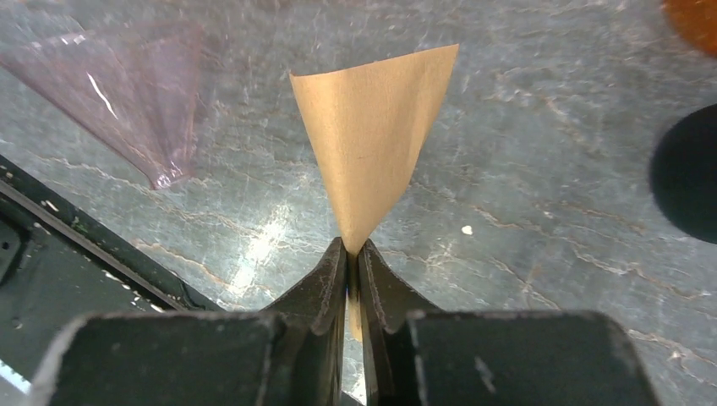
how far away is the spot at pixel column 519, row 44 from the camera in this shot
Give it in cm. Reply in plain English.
The depth is 24.9 centimetres.

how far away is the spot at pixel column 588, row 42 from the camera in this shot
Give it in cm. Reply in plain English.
The depth is 24.3 centimetres.

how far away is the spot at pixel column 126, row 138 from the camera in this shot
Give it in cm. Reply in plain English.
The depth is 28.7 centimetres.

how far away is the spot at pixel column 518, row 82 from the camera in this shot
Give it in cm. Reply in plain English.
The depth is 25.0 centimetres.

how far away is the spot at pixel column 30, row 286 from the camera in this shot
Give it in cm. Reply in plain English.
The depth is 29.8 centimetres.

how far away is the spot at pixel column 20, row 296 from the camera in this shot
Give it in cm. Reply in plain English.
The depth is 29.8 centimetres.

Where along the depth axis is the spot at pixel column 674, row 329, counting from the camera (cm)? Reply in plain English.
24.0 centimetres from the camera.

